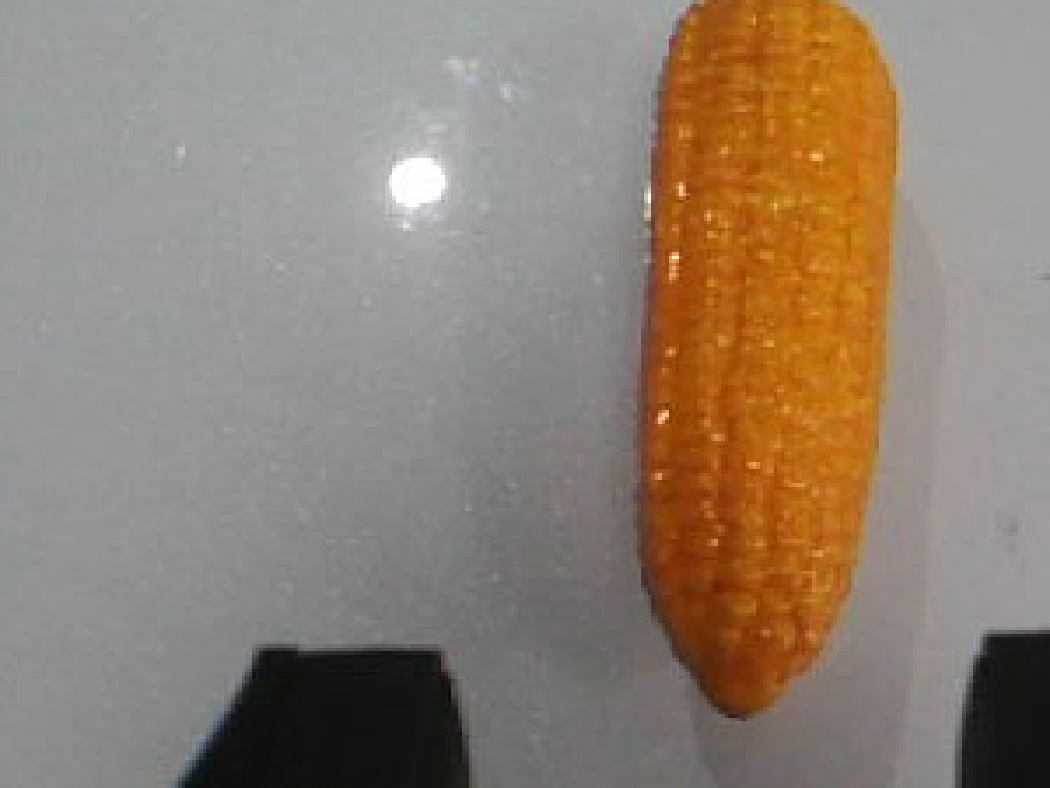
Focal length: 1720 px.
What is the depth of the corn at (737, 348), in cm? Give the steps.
True span ≈ 4.1 cm
Edges: (647, 344), (884, 356)
Span in the image = √((884 − 647)² + (356 − 344)²) = 237 px
Depth = focal length × true span ÷ span in the image = 1720 × 4.1 ÷ 237 = 29.8 cm
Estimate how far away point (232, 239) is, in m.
0.350
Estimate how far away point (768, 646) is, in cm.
27.8
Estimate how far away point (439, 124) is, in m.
0.361
